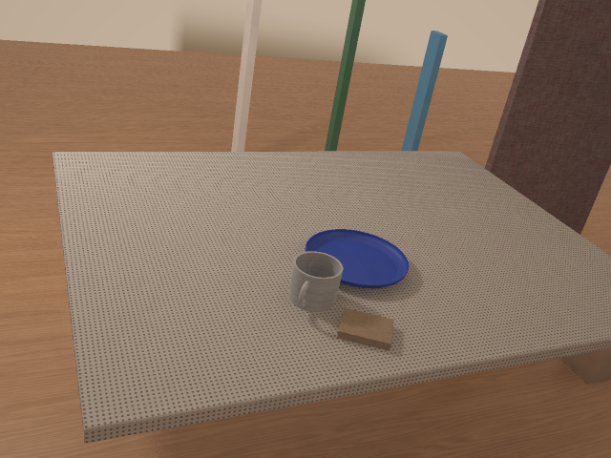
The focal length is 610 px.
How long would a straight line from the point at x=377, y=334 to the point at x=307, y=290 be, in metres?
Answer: roughly 0.15 m
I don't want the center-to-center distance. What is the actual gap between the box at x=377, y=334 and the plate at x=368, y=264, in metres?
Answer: roughly 0.08 m
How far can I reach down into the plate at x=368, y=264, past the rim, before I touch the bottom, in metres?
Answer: roughly 0.02 m
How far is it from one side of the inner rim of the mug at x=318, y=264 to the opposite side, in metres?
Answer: roughly 0.09 m
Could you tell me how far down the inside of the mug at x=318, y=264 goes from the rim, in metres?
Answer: roughly 0.07 m
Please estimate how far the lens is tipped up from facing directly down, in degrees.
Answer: roughly 62°
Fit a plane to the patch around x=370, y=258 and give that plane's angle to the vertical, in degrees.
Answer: roughly 90°
